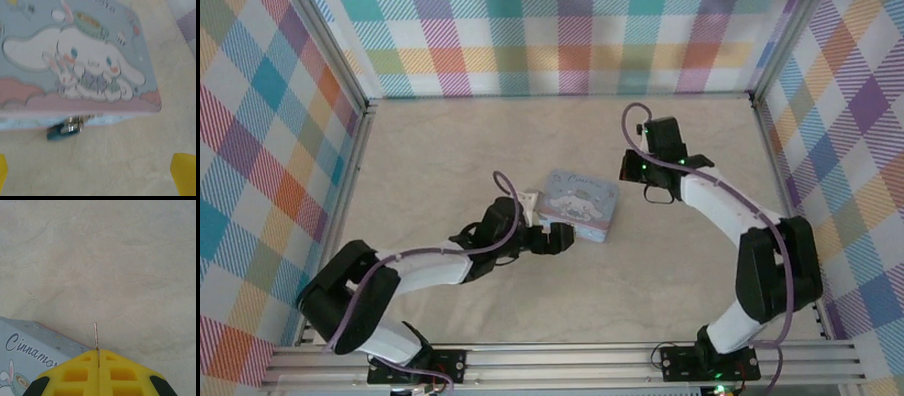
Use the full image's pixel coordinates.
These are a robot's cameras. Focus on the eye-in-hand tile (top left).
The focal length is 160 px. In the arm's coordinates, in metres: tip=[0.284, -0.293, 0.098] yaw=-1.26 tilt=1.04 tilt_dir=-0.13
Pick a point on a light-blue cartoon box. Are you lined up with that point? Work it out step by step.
Light-blue cartoon box: at (60, 54)
Going straight down, the gripper lands at: (38, 168)
Offset right in the image ~ -0.021 m (measured in the arm's xy plane; from this camera angle, the point appears right of the landing spot)
Offset up in the image ~ 0.069 m
Image right, in the arm's axes = (cos(yaw), sin(yaw)) = (cos(-1.26), sin(-1.26)) = (0.306, -0.952)
Image up, in the arm's axes = (-sin(yaw), cos(yaw)) = (0.952, 0.306)
Move = offset right * image right + offset up * image up = -0.021 * (0.306, -0.952) + 0.069 * (0.952, 0.306) = (0.059, 0.041) m
New position = tip + move = (0.284, -0.293) + (0.059, 0.041) = (0.343, -0.252) m
Length of the move = sqrt(0.059**2 + 0.041**2) = 0.072 m
Lined up (within 0.02 m)? 0.072 >= 0.02, so no
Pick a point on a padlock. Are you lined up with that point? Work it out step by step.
Padlock: at (64, 130)
Going straight down, the gripper lands at: (38, 168)
Offset right in the image ~ 0.009 m
Offset up in the image ~ 0.030 m
Image right, in the arm's axes = (cos(yaw), sin(yaw)) = (cos(-1.26), sin(-1.26)) = (0.306, -0.952)
Image up, in the arm's axes = (-sin(yaw), cos(yaw)) = (0.952, 0.306)
Move = offset right * image right + offset up * image up = 0.009 * (0.306, -0.952) + 0.030 * (0.952, 0.306) = (0.031, 0.001) m
New position = tip + move = (0.284, -0.293) + (0.031, 0.001) = (0.315, -0.292) m
Length of the move = sqrt(0.031**2 + 0.001**2) = 0.031 m
Lined up (within 0.02 m)? 0.031 >= 0.02, so no
